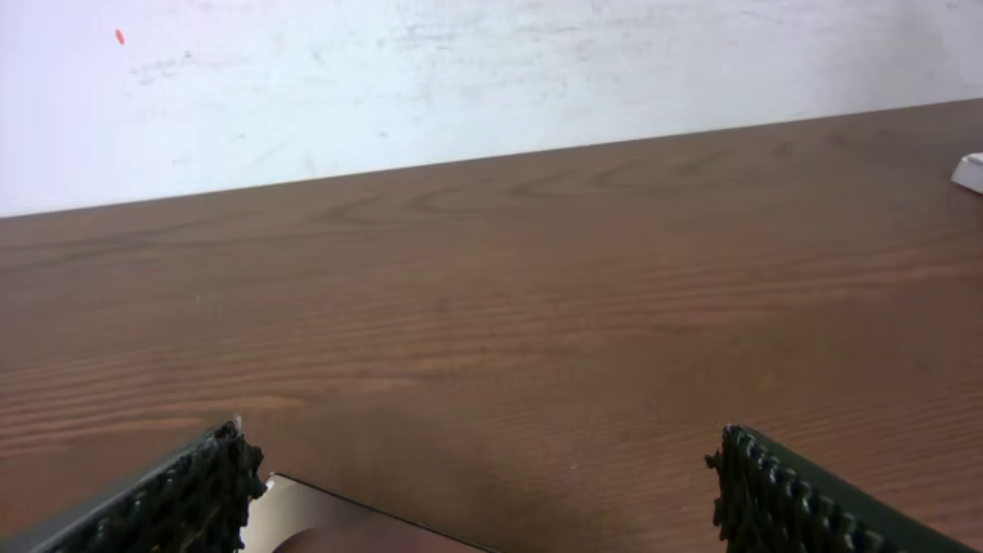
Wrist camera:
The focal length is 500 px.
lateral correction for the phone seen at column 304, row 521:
left
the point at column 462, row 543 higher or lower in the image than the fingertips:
lower
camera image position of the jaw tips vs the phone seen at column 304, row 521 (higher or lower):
higher
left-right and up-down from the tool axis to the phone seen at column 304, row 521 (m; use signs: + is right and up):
-0.092, -0.139
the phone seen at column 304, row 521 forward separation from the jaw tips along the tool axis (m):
0.092
